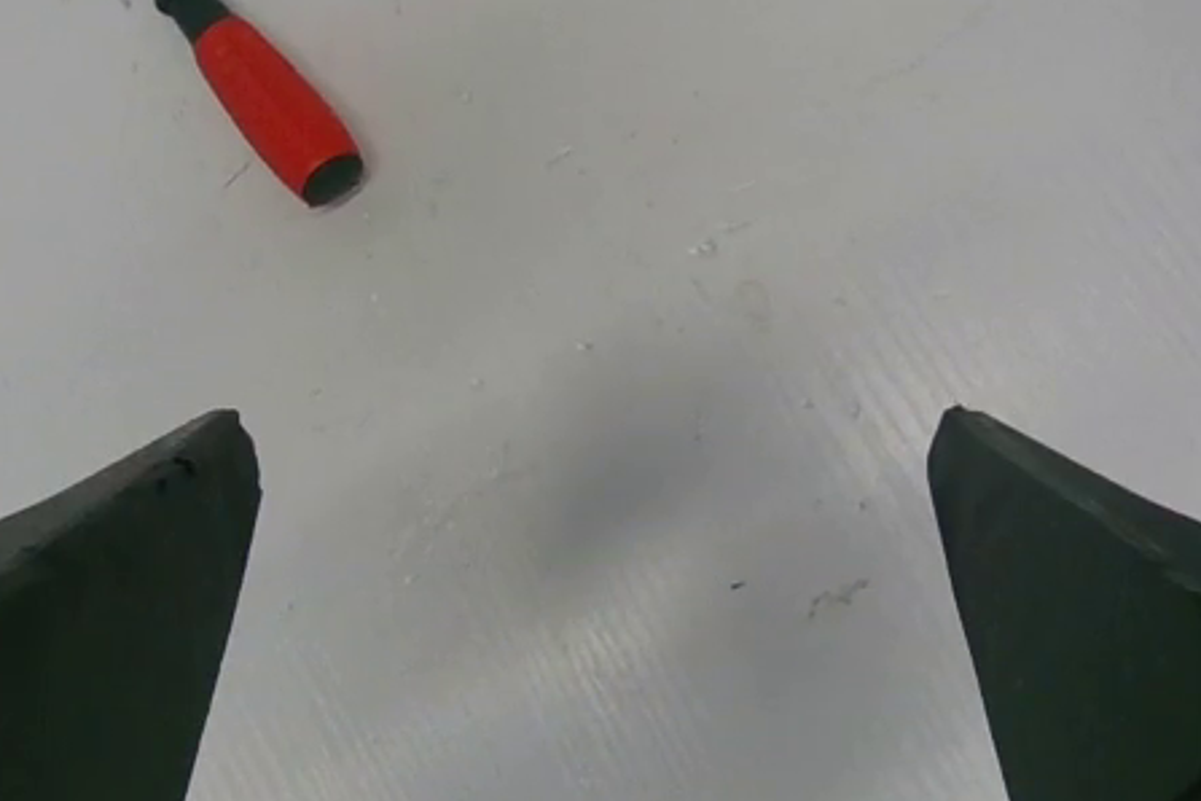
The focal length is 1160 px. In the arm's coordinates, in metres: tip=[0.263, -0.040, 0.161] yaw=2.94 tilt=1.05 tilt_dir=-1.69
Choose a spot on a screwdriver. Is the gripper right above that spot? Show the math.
Screwdriver: at (245, 87)
Spot straight below the gripper: (682, 459)
Error right in the image ≈ -0.111 m
Error up in the image ≈ 0.095 m
Image right, in the arm's axes = (cos(yaw), sin(yaw)) = (cos(2.94), sin(2.94)) = (-0.980, 0.200)
Image up, in the arm's axes = (-sin(yaw), cos(yaw)) = (-0.200, -0.980)
Move = error right · image right + error up · image up = -0.111 · (-0.980, 0.200) + 0.095 · (-0.200, -0.980) = (0.090, -0.115) m
New position = tip + move = (0.263, -0.040) + (0.090, -0.115) = (0.353, -0.155) m
Distance to move = √(0.090² + (-0.115)²) = 0.146 m
Lined up (within 0.02 m)? 0.146 ≥ 0.02, so no
